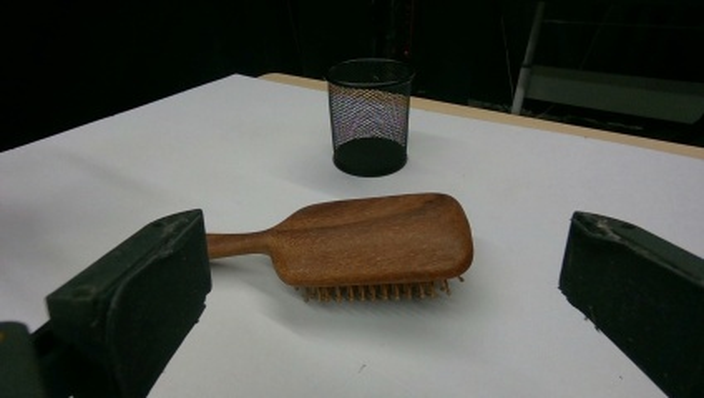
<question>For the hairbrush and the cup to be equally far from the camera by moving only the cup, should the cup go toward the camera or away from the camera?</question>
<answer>Toward the camera</answer>
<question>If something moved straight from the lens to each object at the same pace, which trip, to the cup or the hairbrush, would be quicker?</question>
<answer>The hairbrush</answer>
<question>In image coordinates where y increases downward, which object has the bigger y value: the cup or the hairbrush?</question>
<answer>The hairbrush</answer>
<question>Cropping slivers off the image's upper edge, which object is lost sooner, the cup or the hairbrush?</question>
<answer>The cup</answer>
